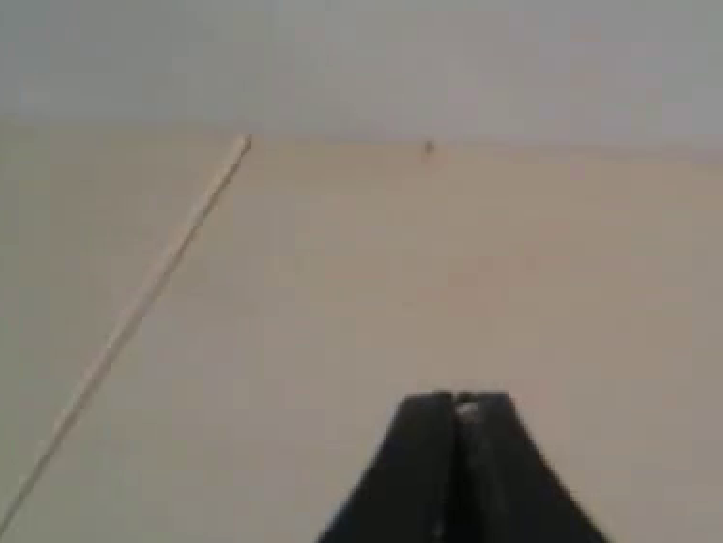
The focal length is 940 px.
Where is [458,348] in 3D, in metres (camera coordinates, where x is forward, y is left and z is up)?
(0.455, -0.047, -0.037)

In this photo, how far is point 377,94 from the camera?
554 mm

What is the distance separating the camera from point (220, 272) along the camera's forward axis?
52.7 centimetres

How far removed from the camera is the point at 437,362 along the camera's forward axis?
0.45m

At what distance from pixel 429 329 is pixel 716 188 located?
17.5cm

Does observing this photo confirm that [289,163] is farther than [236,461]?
Yes

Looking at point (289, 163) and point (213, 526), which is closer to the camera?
point (213, 526)

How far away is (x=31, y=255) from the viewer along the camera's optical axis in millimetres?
569

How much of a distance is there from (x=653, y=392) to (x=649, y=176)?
0.15 metres

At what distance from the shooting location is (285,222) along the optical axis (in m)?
0.54

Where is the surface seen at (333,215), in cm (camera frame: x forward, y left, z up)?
(54.1, 1.6, 3.2)

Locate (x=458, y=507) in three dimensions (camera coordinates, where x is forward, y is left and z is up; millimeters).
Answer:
(98, -10, -24)

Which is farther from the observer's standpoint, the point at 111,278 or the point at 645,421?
the point at 111,278

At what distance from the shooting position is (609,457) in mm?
397

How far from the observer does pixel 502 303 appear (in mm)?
469

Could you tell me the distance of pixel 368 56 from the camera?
0.53m

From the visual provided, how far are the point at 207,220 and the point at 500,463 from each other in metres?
0.48

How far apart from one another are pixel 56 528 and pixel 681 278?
0.31 metres

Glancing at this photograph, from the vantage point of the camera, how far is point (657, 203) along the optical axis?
0.49 meters

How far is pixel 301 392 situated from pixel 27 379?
0.14 m
